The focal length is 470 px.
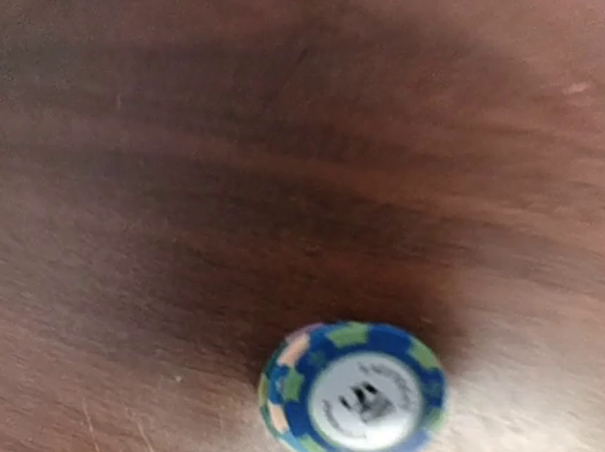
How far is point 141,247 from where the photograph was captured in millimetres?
119

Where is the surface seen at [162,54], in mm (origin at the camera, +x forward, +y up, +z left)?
(113, 44, 36)

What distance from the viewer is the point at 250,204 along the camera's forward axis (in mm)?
116

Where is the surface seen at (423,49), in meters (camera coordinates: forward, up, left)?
(0.109, 0.044, -0.029)

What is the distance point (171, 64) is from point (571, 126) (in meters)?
0.104

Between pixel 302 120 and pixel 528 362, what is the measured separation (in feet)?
0.289

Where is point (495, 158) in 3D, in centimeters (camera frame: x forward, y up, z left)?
(11.1, 1.7, -4.8)

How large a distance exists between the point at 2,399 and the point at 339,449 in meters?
0.112

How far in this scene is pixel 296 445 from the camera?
10.8 centimetres

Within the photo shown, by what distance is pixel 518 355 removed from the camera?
11.6 centimetres

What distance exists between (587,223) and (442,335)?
0.050m

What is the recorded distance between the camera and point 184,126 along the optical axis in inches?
4.53

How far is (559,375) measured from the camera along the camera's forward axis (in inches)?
4.56

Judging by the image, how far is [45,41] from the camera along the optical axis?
115mm

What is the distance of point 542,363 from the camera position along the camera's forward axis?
0.380 feet

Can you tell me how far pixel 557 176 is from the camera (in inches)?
4.33

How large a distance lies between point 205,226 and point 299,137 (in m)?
0.032

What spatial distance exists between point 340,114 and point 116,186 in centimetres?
6.0
